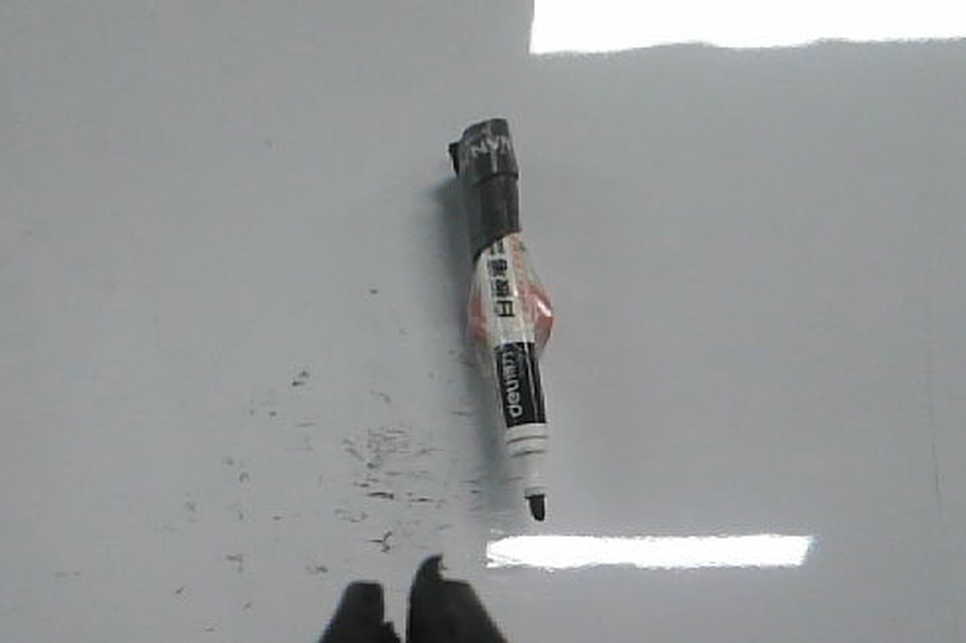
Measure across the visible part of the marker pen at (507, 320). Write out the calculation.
True span: about 2.9 cm
Opposite edges: (467, 325), (552, 316)
Span in the image = sqrt((552 - 467)^2 + (325 - 316)^2) = 85 px
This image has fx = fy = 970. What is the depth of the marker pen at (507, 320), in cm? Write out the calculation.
Distance = focal length * true span / span in the image = 970 * 2.9 / 85 = 33.1 cm
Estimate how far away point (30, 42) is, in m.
0.37
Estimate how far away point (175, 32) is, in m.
0.37
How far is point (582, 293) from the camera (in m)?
0.35
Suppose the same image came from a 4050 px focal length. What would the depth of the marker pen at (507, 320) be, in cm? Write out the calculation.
Distance = focal length * true span / span in the image = 4050 * 2.9 / 85 = 138.2 cm
